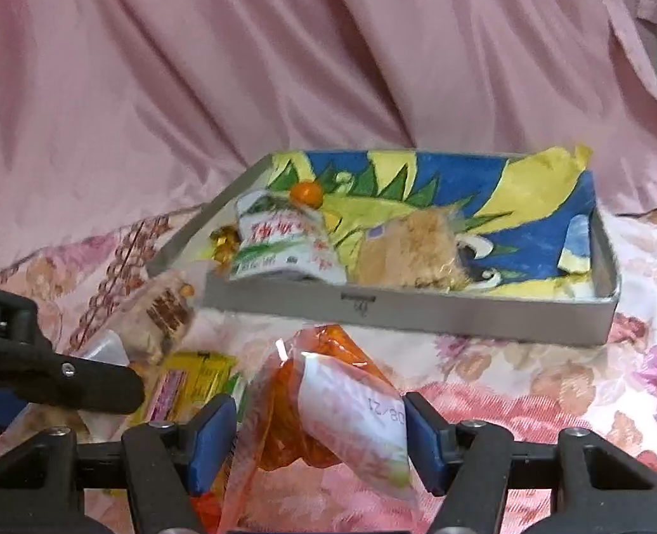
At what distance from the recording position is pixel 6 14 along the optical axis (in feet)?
1.525

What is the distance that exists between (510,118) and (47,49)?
0.613m

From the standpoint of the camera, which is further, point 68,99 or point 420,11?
point 68,99

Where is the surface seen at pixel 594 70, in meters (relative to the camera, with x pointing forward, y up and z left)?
(0.483, 0.247, -0.329)

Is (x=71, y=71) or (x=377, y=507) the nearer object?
(x=377, y=507)

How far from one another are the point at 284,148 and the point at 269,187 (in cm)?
8.0

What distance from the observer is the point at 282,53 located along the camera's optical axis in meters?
0.547

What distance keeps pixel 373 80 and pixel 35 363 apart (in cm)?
53.5

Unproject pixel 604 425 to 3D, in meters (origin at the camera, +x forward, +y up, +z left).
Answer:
(0.220, -0.086, -0.154)

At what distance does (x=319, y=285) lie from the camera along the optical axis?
1.028ft

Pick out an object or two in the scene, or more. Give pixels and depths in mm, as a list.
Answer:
- grey tray [407,306]: 301 mm

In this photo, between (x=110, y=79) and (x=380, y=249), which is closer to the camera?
(x=380, y=249)

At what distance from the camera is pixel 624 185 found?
432 millimetres

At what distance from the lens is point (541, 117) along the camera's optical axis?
508mm

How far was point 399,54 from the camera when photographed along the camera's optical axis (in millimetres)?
502

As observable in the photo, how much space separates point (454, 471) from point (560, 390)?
20.1 cm

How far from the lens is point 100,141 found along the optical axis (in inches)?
22.67

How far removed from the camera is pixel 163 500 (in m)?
0.063
